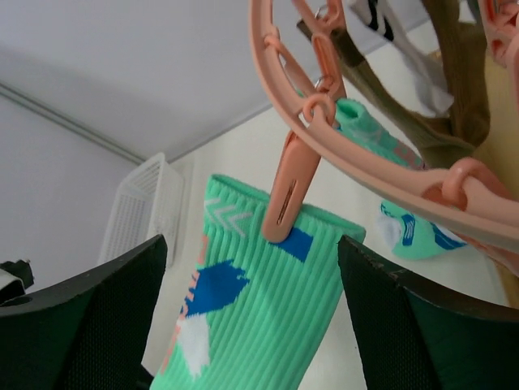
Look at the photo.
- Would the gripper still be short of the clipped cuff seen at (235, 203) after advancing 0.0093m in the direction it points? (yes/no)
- Yes
